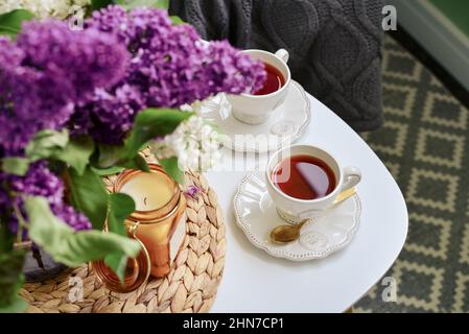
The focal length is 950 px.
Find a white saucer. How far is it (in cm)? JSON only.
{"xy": [311, 233], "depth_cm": 124.3}
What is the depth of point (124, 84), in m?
0.89
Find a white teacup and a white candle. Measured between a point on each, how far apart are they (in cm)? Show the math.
White teacup: pixel (308, 206), depth ≈ 118.5 cm
White candle: pixel (148, 190), depth ≈ 113.7 cm
Difference in the image plane ≈ 19.6 cm
Depth difference = 118.5 − 113.7 = 4.8 cm
Total distance = √(difference in the image plane² + depth difference²) = √(19.6² + 4.8²) = 20.2 cm
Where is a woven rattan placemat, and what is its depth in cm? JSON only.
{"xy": [154, 292], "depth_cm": 116.1}
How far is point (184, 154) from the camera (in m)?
0.96
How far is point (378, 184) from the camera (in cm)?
131.3
